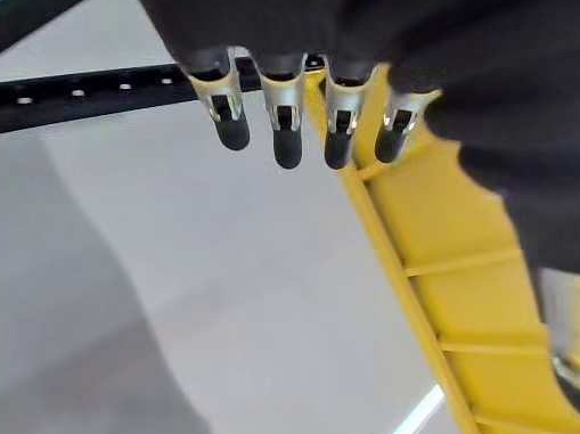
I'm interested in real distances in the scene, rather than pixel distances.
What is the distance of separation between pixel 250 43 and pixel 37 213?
68.3 cm

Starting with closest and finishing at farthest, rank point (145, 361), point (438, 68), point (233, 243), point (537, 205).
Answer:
point (438, 68)
point (537, 205)
point (145, 361)
point (233, 243)

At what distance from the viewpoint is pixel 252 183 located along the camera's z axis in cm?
83.9

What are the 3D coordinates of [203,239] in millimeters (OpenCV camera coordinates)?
(-178, 49, 737)

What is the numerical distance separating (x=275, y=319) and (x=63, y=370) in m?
0.384

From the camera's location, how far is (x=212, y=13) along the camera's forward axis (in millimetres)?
71

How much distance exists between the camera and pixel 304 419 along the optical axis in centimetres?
72.2

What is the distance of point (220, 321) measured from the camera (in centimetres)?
70.1

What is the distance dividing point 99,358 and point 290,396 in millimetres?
374

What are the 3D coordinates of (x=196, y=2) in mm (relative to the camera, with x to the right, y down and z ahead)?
(-17, -39, 70)

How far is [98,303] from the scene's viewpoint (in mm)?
616

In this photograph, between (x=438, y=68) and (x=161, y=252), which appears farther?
(x=161, y=252)

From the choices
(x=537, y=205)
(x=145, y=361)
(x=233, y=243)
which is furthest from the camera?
(x=233, y=243)

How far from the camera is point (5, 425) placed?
51.4 centimetres

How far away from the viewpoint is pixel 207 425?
2.058 feet

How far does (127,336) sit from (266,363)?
0.897 feet

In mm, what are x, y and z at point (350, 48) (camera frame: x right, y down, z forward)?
(12, -33, 73)

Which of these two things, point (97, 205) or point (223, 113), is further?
point (97, 205)

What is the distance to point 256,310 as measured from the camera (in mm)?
748

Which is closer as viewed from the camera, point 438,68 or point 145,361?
point 438,68

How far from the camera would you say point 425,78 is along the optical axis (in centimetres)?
7.3

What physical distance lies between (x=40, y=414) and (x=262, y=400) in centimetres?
36.6

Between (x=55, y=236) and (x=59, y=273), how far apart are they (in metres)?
0.065
